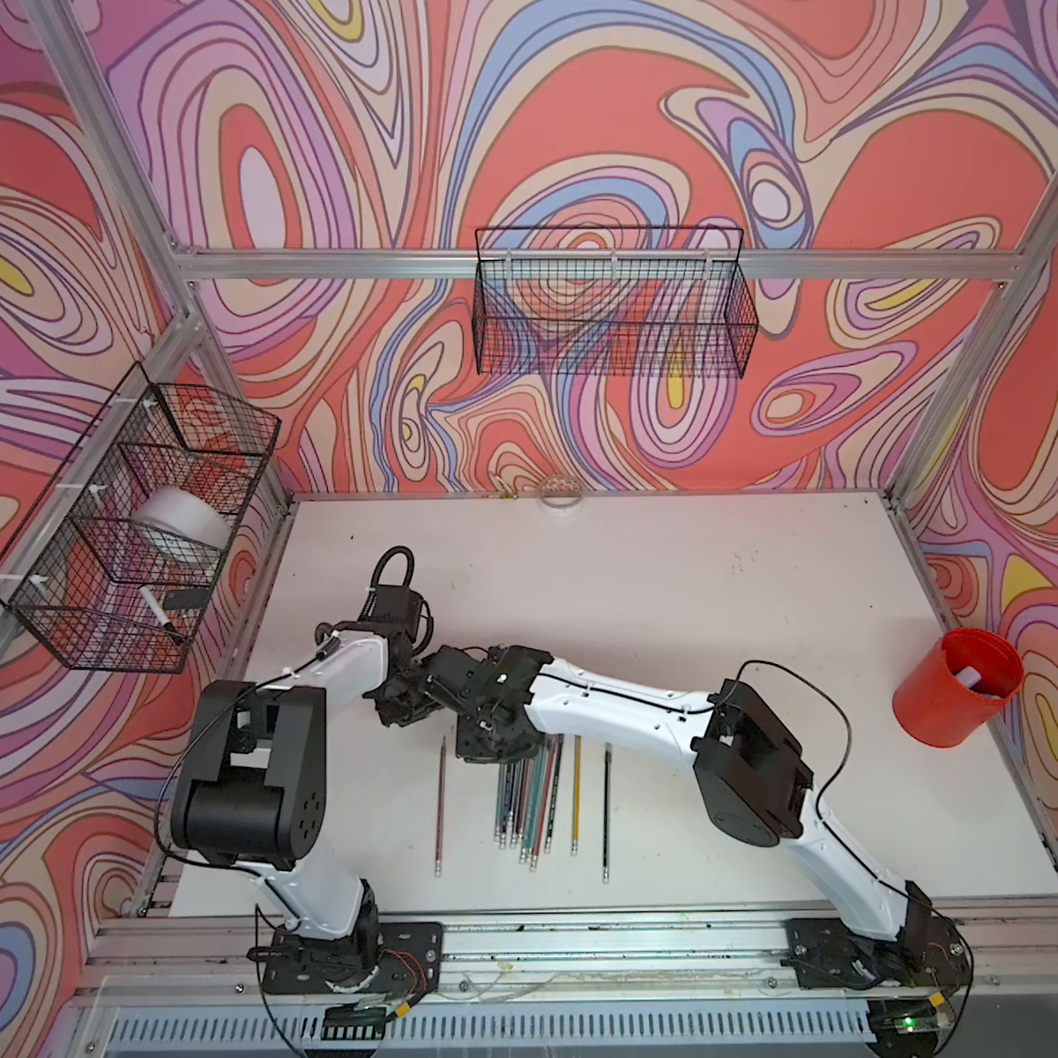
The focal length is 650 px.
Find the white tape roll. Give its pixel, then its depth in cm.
(182, 511), 75.9 cm
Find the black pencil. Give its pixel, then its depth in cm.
(607, 762), 89.6 cm
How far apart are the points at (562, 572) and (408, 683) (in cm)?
39.6
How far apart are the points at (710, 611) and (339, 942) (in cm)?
70.0
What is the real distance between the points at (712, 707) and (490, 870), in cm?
43.3
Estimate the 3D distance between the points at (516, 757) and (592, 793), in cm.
14.8
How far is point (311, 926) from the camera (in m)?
0.61
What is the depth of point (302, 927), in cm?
60.6
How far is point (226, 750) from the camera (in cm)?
48.1
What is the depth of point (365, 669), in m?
0.65
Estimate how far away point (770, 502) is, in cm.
123.2
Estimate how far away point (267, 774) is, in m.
0.47
